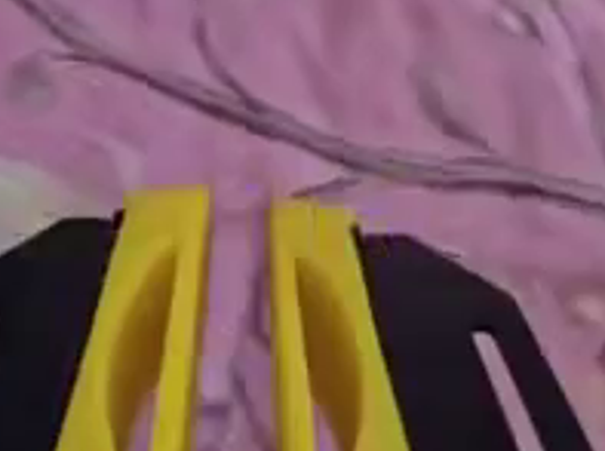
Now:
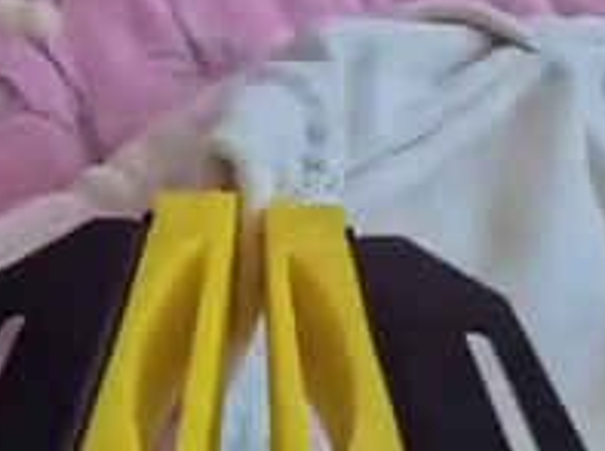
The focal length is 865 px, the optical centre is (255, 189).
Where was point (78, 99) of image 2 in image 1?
[582, 56]
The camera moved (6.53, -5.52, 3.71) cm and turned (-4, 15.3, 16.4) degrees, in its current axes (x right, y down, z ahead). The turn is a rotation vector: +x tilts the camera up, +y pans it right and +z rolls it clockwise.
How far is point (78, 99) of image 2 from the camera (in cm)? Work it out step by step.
Same point in image 1: (582, 56)
Lens distortion: too large to triangulate
Depth: about 24.7 cm
